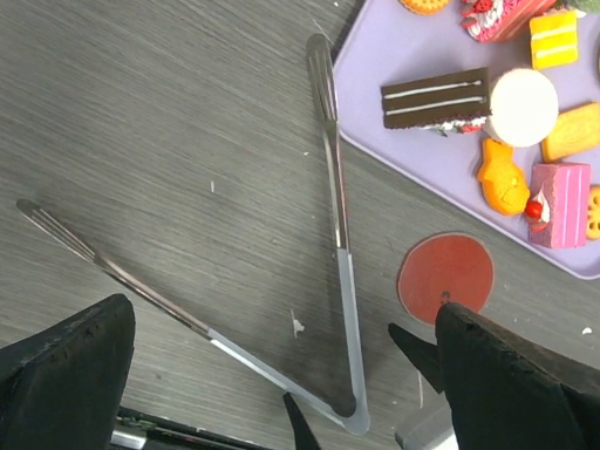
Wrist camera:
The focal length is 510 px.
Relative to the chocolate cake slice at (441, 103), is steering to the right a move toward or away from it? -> Toward
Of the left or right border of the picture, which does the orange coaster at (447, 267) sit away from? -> Left
